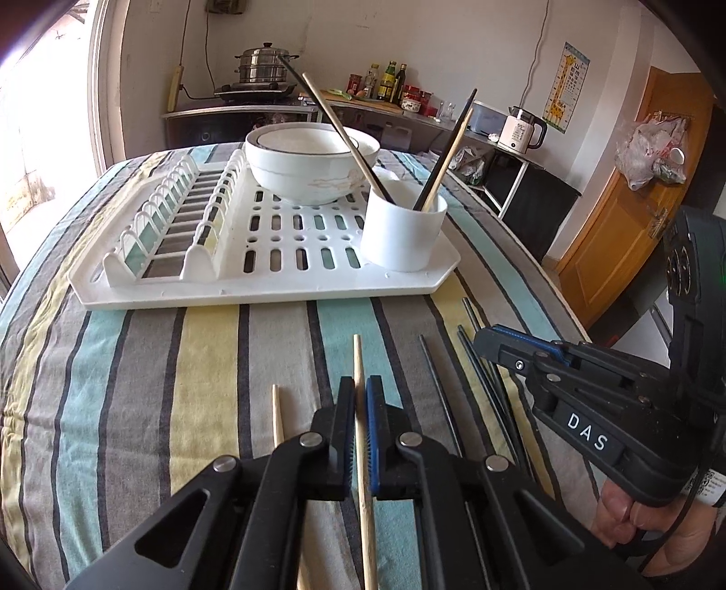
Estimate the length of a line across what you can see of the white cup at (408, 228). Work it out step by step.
Physical span ≈ 6.3 cm
Edge pixels: (365, 215), (437, 237)
Apparent span = √((437 − 365)² + (237 − 215)²) = 75 px
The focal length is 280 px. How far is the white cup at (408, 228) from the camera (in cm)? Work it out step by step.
Distance = focal length × physical span ÷ apparent span = 280 × 6.3 ÷ 75 = 23.5 cm
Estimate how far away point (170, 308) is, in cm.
18.0
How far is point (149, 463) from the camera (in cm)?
10.9
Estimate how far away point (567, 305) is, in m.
0.294
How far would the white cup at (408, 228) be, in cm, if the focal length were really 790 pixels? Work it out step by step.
Distance = focal length × physical span ÷ apparent span = 790 × 6.3 ÷ 75 = 66.4 cm
